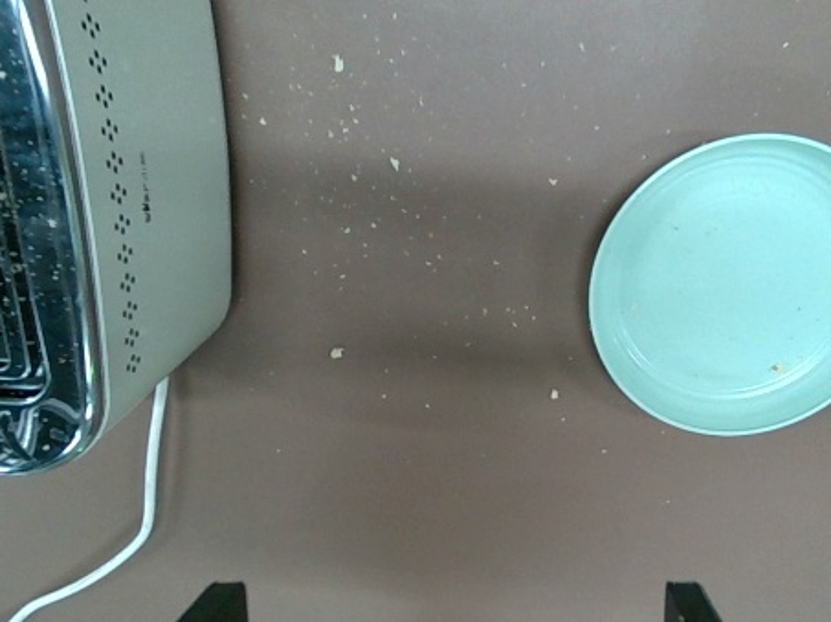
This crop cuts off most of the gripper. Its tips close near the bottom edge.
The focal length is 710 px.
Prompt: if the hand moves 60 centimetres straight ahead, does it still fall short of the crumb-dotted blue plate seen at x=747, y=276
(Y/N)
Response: N

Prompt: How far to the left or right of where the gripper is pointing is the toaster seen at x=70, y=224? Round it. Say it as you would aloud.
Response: Left: sixteen centimetres

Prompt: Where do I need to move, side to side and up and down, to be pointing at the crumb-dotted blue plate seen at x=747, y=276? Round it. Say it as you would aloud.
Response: Right: seventeen centimetres and up: seven centimetres

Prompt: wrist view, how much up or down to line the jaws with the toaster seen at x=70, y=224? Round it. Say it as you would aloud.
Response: Up: nine centimetres

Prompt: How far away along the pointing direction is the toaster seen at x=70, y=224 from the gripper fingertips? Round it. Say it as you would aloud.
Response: Twelve centimetres

